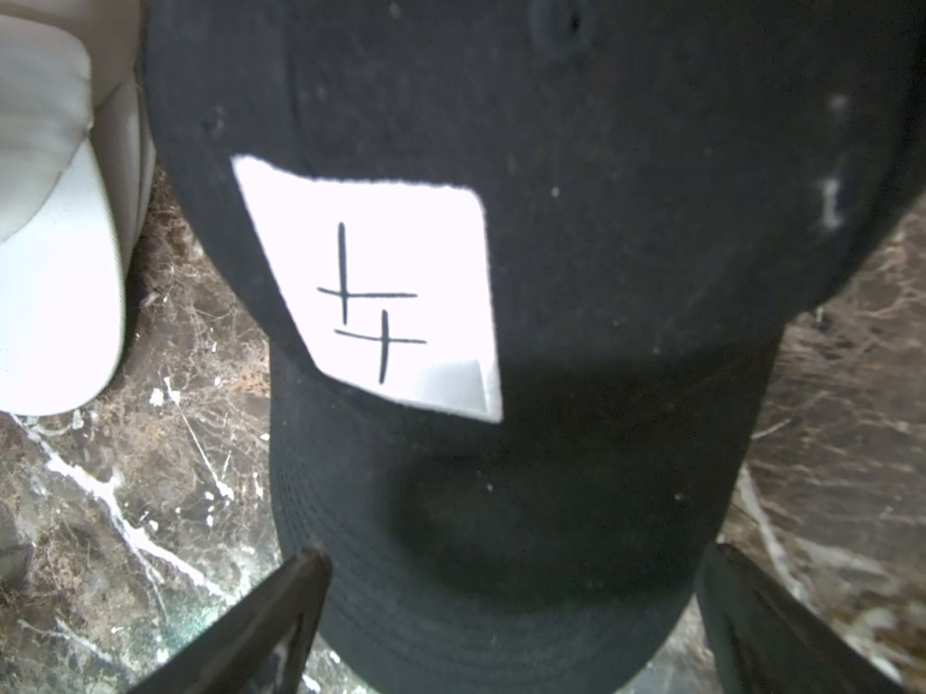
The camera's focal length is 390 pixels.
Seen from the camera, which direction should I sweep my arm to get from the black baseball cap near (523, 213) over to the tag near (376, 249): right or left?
left
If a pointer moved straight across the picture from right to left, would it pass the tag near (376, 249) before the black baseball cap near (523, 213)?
no
